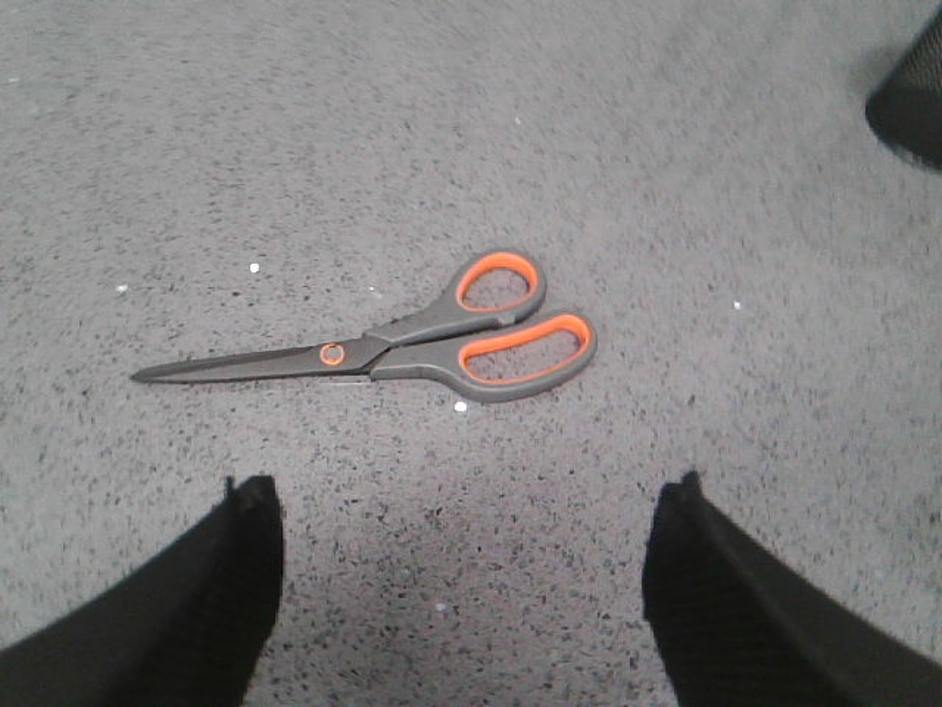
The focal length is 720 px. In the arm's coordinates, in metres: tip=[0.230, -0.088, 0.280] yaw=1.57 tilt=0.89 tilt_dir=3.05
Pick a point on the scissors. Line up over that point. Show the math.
Scissors: pixel (423, 345)
Where the gripper would land: (398, 653)
Gap right in the picture ≈ 0.003 m
Gap up in the picture ≈ 0.122 m
Picture right, in the arm's axes = (cos(yaw), sin(yaw)) = (cos(1.57), sin(1.57)) = (0.001, 1.000)
Picture up, in the arm's axes = (-sin(yaw), cos(yaw)) = (-1.000, 0.001)
Move = gap right * picture right + gap up * picture up = 0.003 * (0.001, 1.000) + 0.122 * (-1.000, 0.001) = (-0.122, 0.003) m
New position = tip + move = (0.230, -0.088) + (-0.122, 0.003) = (0.108, -0.085) m
Length of the move = sqrt((-0.122)^2 + 0.003^2) = 0.122 m
Already lined up (within 0.02 m)? 0.122 >= 0.02, so no
